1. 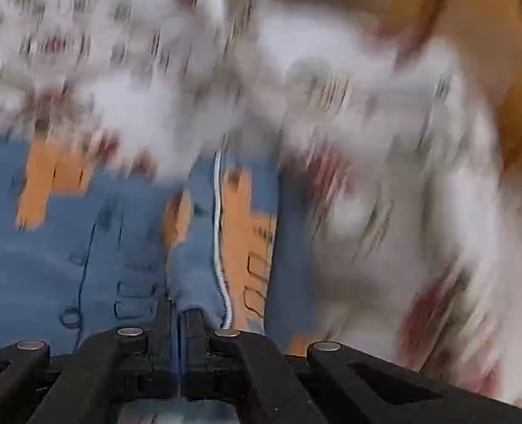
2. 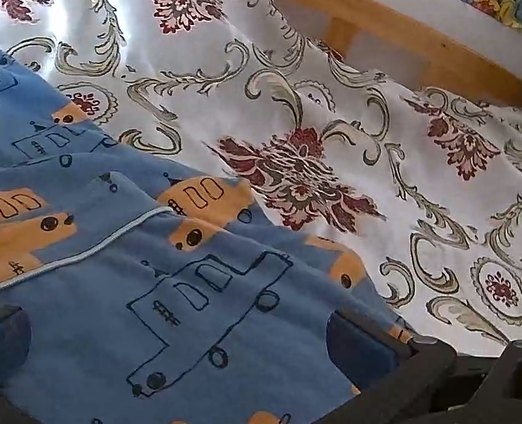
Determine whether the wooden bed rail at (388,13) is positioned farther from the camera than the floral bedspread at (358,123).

yes

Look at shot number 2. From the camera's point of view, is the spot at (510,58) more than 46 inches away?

no

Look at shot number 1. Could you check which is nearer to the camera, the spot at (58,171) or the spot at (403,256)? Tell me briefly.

Looks like the spot at (403,256).

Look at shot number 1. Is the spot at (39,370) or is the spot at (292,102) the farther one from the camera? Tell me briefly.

Looks like the spot at (292,102).

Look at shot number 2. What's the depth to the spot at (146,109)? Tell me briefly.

Estimated at 15.1 inches.

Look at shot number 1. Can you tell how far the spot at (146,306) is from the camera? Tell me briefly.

It's roughly 8.2 inches from the lens.

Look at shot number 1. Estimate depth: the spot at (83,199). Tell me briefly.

Approximately 9.7 inches.

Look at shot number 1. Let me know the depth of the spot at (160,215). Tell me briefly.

I'd estimate 9.8 inches.

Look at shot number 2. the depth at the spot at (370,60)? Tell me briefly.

That's 30.0 inches.

